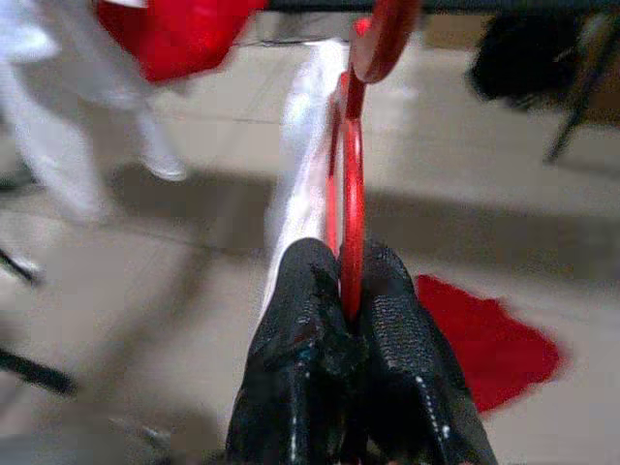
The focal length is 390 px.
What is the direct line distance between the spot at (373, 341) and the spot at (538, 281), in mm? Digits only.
951
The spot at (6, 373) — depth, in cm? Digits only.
88
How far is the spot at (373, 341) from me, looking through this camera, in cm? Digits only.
6
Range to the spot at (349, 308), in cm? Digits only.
7
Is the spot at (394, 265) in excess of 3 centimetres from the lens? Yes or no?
Yes.
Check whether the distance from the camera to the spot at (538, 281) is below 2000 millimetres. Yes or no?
Yes.
